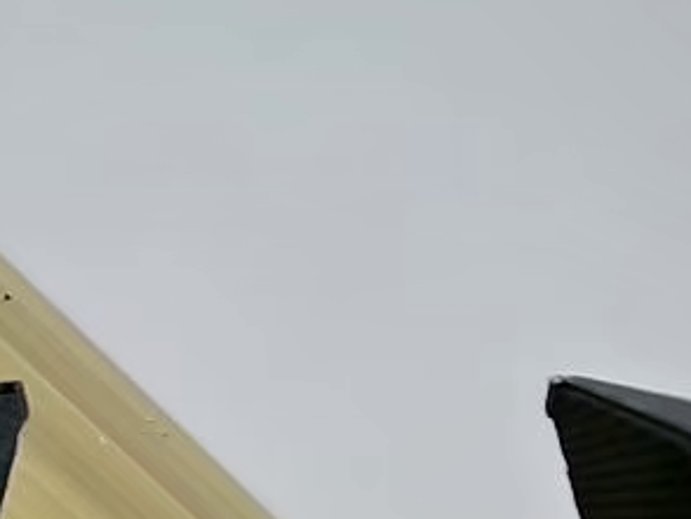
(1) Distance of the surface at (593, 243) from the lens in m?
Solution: 0.548 m
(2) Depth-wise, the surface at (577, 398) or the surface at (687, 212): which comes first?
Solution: The surface at (577, 398)
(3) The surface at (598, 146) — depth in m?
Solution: 0.530 m
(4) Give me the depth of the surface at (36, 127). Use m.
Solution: 0.447 m
